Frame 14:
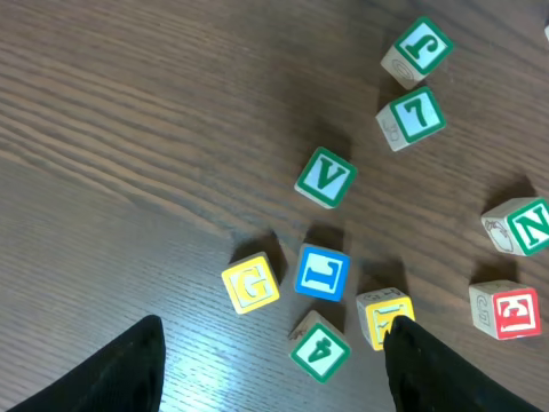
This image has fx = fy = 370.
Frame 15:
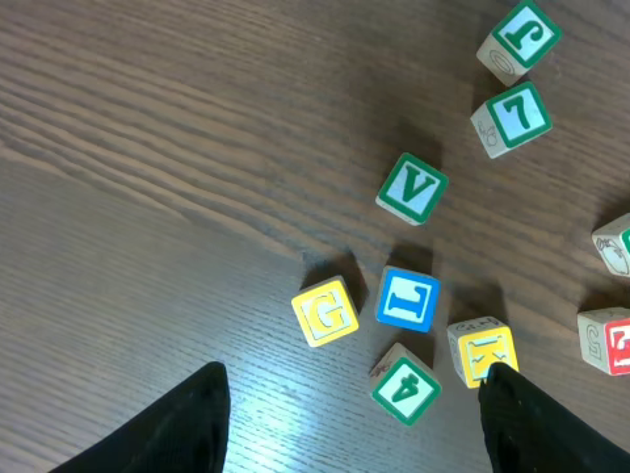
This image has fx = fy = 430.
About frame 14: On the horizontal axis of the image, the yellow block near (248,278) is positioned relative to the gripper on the left.
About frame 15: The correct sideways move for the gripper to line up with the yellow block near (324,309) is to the left.
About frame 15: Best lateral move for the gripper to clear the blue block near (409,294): left.
